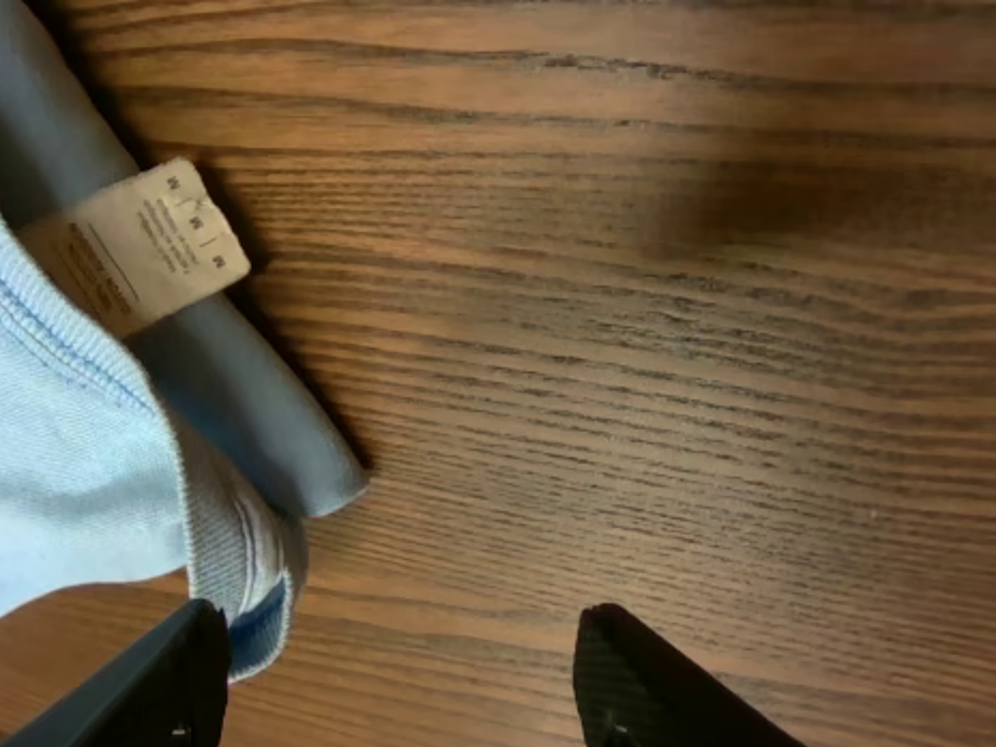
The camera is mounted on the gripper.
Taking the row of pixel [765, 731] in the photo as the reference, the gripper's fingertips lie above it.
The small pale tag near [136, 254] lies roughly 9.0 centimeters from the fingertips.
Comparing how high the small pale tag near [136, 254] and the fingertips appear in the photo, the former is higher.
